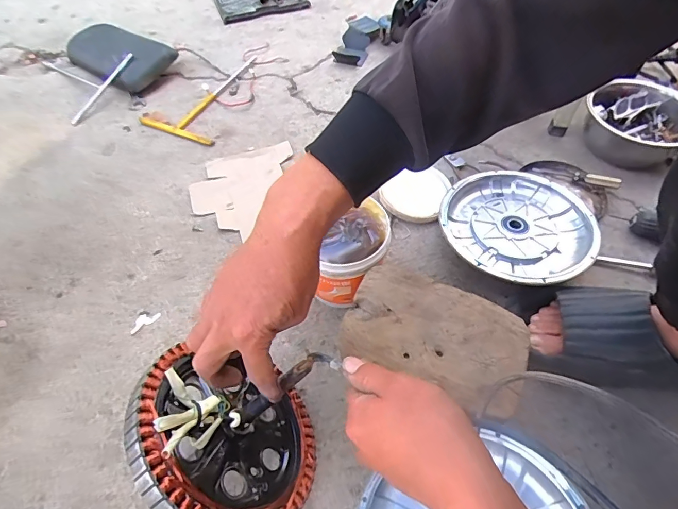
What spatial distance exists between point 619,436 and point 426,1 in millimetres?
872

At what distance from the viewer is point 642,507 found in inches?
16.66

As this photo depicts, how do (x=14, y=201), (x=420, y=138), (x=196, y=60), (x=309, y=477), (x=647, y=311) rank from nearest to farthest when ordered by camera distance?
(x=420, y=138) < (x=309, y=477) < (x=647, y=311) < (x=14, y=201) < (x=196, y=60)

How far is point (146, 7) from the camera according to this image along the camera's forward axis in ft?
3.427

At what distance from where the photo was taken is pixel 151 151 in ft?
2.461

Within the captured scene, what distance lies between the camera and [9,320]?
562 millimetres

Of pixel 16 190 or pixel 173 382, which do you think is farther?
pixel 16 190

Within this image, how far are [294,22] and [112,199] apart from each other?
66.0cm

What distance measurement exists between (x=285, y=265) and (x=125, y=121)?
69.2cm

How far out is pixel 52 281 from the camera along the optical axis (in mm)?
598

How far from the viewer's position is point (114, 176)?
2.340 ft

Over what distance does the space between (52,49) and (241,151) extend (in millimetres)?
585

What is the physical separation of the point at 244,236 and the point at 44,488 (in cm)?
39.0

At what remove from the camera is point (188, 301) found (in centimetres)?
57.3

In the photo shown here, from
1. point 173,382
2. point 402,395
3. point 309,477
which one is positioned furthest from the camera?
point 309,477

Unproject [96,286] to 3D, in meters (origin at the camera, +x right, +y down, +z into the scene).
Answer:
(-0.355, 0.046, 0.592)

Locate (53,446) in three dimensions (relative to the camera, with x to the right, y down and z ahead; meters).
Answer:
(-0.327, 0.220, 0.463)

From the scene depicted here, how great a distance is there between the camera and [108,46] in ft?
2.782

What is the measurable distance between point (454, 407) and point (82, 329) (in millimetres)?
516

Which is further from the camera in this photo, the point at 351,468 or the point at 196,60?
the point at 196,60

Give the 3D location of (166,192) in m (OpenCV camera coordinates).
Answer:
(-0.298, -0.107, 0.700)

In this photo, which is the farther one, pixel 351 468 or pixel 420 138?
pixel 351 468

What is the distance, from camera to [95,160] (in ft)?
2.428
